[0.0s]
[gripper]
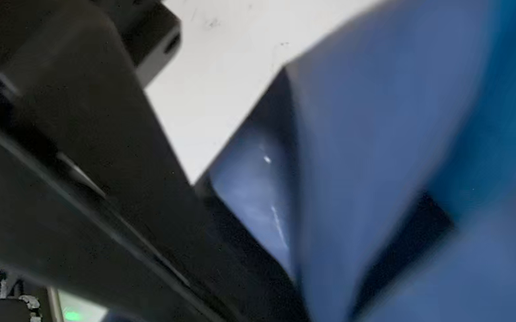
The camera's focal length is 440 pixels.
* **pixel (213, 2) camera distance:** 37.1 cm
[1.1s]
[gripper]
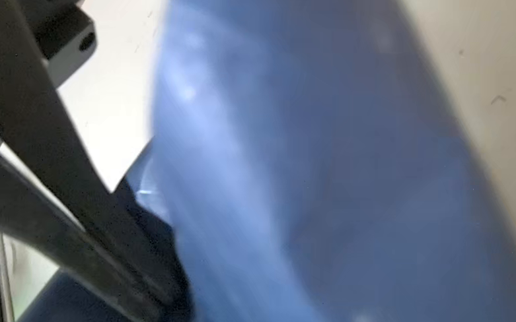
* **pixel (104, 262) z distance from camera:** 9.5 cm
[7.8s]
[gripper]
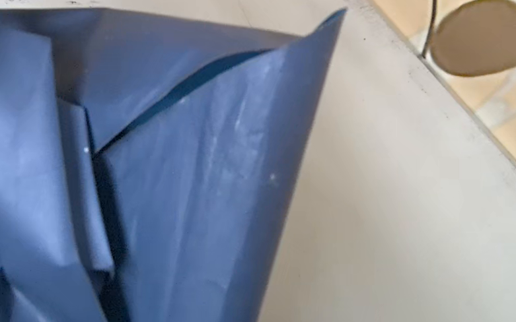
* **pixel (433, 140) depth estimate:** 40.8 cm
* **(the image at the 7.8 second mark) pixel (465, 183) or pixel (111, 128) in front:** Pixel (111, 128)
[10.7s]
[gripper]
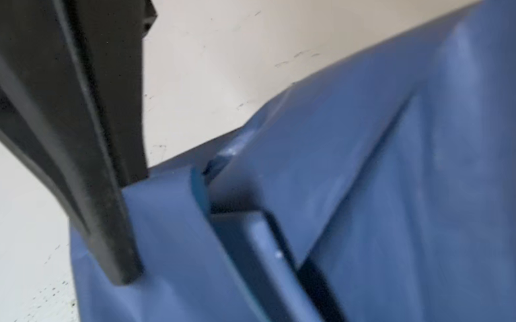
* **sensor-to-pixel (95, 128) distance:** 10.2 cm
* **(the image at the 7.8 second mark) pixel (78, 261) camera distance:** 8.2 cm
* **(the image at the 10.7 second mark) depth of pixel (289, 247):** 9.3 cm
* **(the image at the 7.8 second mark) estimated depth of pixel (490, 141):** 43.4 cm
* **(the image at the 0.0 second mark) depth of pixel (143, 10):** 11.6 cm
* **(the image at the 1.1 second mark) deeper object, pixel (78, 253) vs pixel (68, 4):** Pixel (68, 4)
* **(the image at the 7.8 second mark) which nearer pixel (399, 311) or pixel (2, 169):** Pixel (2, 169)
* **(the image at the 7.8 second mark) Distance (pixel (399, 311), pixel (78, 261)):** 27.0 cm
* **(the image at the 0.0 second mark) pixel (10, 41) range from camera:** 6.9 cm
